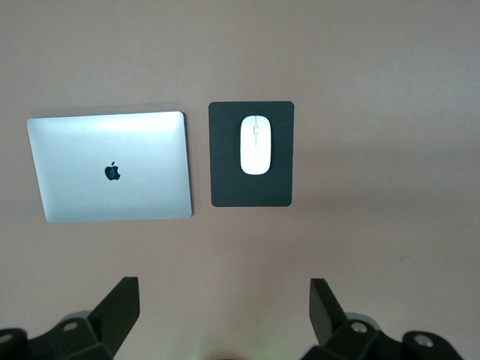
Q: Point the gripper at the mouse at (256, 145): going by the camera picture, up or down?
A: Seen from the hand camera, aiming at the mouse at (256, 145) calls for a shift up.
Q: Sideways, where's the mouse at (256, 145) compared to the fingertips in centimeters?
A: I need to move sideways to line up with the mouse at (256, 145), and the move is 3.6 cm to the right.
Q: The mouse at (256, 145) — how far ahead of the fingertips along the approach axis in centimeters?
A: Moving straight along its axis, the tool tip reaches the level of the mouse at (256, 145) after 41.0 cm.
